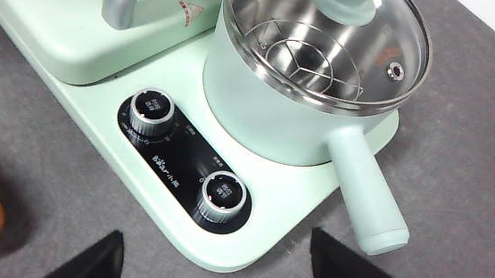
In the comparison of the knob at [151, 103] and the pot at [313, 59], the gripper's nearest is the knob.
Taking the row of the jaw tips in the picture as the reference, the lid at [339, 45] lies above it.
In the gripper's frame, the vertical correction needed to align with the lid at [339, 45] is 2.8 cm up.
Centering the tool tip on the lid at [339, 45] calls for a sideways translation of 10.3 cm to the right.
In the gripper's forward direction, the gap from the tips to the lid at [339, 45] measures 24.5 cm.
